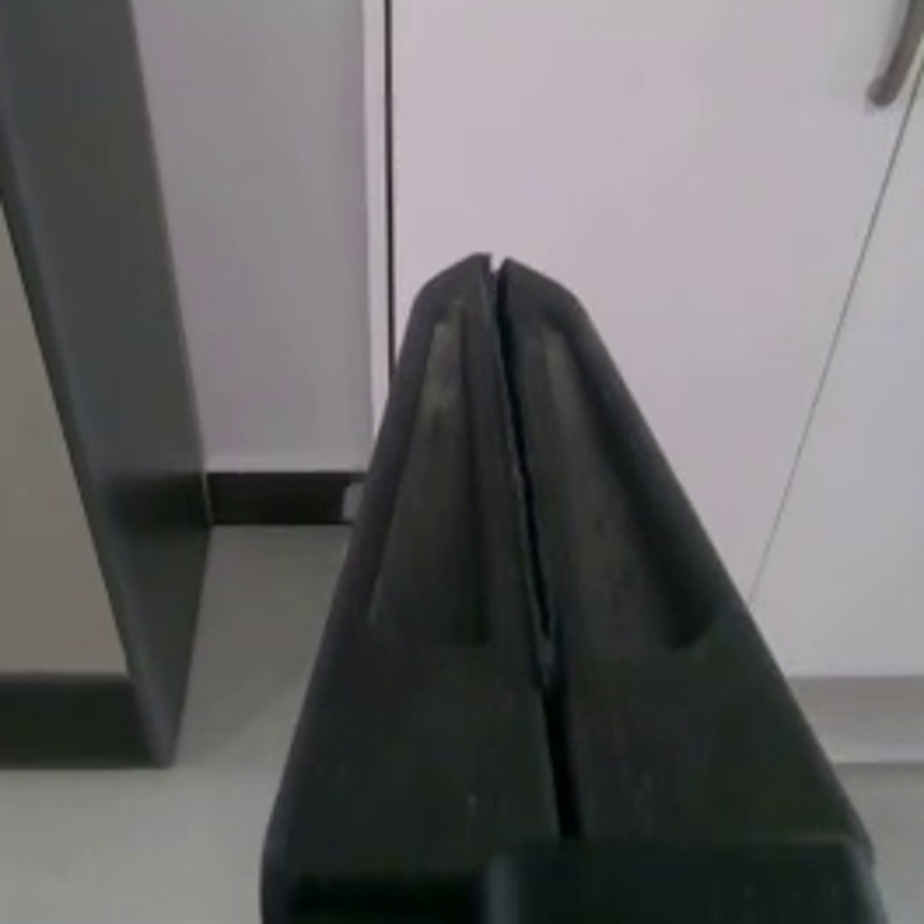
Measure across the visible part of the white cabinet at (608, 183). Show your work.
Actual span ≈ 23.8 cm
Edges: (390, 183), (880, 183)
Apparent span = 880 - 390 = 490 px
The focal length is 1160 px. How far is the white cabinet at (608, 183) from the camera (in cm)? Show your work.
Depth = focal length × actual span / apparent span = 1160 × 23.8 / 490 = 56.3 cm
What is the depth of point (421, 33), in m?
0.503
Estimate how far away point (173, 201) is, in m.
0.893
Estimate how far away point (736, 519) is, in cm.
73.2
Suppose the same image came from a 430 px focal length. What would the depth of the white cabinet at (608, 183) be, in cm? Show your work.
Depth = focal length × actual span / apparent span = 430 × 23.8 / 490 = 20.9 cm
